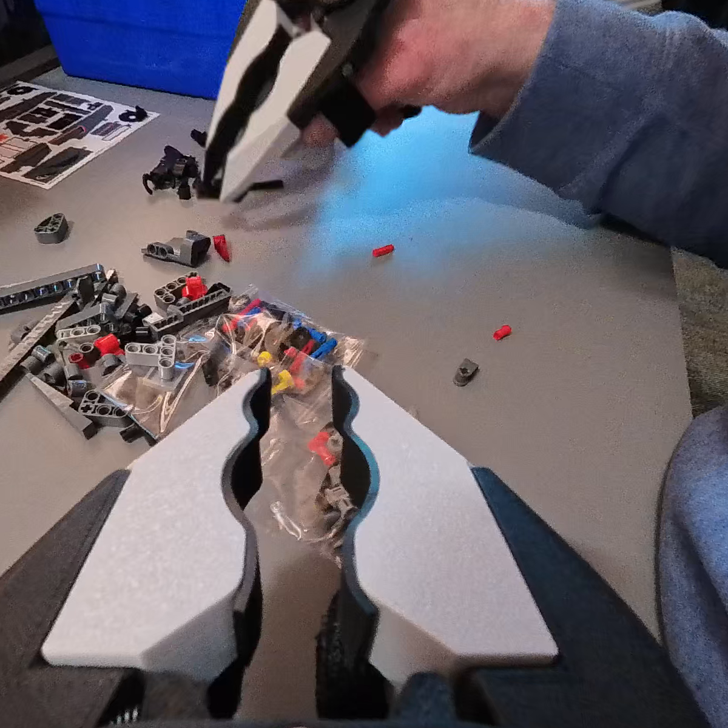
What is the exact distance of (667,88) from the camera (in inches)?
12.24

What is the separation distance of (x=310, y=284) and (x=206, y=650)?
262 millimetres

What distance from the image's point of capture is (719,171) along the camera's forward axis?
0.33m

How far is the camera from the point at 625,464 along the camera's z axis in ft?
0.80

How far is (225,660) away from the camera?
66 millimetres

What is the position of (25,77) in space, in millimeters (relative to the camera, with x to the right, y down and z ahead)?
(-336, -277, 479)

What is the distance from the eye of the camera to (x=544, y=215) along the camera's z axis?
39.6 cm

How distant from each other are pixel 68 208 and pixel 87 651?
1.178ft

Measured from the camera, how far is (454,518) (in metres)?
0.08

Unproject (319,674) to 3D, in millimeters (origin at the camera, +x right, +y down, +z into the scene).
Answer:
(-16, 108, 157)

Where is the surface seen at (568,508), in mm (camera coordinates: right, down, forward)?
(87, 65, 221)

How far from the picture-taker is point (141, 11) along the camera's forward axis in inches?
17.20

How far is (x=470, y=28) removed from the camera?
0.987 feet

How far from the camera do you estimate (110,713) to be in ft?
0.16
